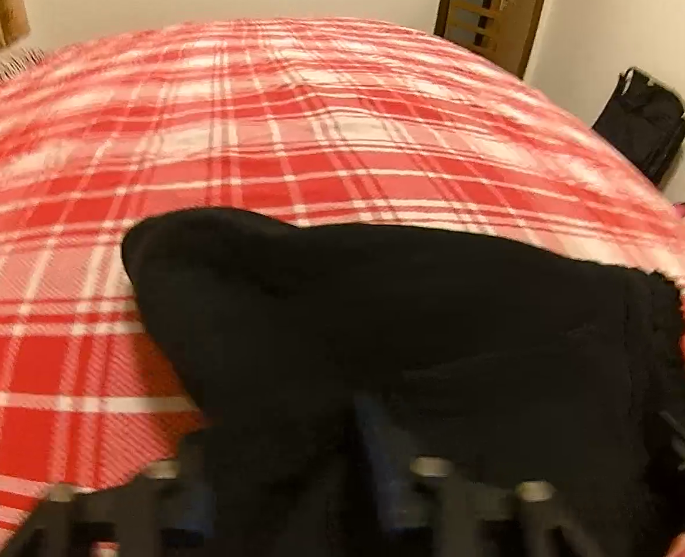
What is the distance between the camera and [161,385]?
0.135 metres

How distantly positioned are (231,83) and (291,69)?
0.097 meters

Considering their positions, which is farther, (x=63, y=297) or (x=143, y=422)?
(x=63, y=297)

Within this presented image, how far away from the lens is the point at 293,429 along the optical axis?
0.109 meters

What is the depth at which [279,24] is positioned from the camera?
88.8 centimetres

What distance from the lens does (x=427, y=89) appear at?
46.8cm

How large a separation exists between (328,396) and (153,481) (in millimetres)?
66

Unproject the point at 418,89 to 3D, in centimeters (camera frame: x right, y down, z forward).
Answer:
(11.5, -27.3, 45.9)

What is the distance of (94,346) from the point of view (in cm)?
14.0

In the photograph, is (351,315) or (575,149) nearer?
(351,315)

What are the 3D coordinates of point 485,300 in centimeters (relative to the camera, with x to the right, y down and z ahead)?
(5.7, 0.8, 13.5)

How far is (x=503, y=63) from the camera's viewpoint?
2.080 m

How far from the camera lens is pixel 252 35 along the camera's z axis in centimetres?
70.1

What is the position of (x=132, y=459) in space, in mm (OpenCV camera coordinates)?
(-81, 71, 110)

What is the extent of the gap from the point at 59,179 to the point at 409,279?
293 millimetres

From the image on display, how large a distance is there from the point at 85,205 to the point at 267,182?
0.139 m

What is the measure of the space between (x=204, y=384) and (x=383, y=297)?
7.2 cm

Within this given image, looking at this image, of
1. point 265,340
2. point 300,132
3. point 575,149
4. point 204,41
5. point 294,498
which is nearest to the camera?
point 294,498

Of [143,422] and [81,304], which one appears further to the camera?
[81,304]

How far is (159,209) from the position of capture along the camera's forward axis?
0.217m

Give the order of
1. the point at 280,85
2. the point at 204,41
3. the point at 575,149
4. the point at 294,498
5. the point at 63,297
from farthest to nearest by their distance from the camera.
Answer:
the point at 204,41
the point at 575,149
the point at 280,85
the point at 63,297
the point at 294,498

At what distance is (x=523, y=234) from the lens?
0.247 m

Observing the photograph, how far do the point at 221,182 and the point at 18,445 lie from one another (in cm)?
21.6
